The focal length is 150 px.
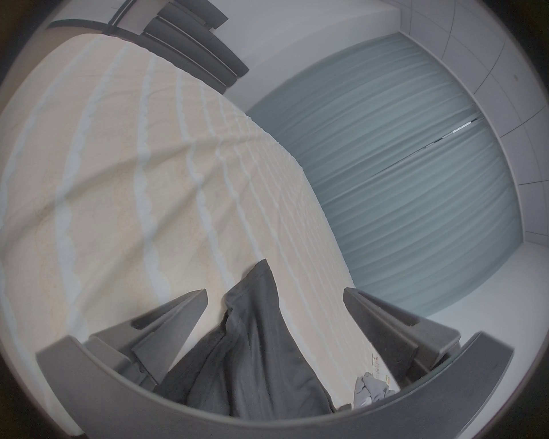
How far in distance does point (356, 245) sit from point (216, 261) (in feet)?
4.951

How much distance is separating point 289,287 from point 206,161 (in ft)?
0.889

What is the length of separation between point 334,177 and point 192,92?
1.420 meters

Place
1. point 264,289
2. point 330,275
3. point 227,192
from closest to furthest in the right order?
point 264,289 → point 227,192 → point 330,275

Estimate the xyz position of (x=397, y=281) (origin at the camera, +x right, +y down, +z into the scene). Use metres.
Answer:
(1.266, 0.638, 1.184)

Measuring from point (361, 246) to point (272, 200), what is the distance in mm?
1338

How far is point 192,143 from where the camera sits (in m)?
0.208

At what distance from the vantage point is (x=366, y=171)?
4.188 feet

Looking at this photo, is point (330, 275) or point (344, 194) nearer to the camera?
point (330, 275)

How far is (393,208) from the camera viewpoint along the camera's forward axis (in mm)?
1187

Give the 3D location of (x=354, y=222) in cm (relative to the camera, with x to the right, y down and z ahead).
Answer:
(80.1, 2.8, 136.2)

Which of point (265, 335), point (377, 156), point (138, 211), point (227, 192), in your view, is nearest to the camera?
point (138, 211)

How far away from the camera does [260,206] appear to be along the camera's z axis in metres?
0.316

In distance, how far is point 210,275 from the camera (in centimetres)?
15.3

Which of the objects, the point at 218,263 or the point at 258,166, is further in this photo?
the point at 258,166

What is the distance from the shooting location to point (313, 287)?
0.367 m

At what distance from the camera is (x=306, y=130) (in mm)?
1518

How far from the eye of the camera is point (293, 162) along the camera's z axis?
100.5 centimetres

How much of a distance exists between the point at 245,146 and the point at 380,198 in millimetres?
1394

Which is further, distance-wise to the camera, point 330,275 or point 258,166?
point 330,275

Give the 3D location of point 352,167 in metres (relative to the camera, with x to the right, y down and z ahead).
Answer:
(0.789, -0.526, 1.334)

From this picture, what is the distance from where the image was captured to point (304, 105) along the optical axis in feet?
4.899

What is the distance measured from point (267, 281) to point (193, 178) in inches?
6.96
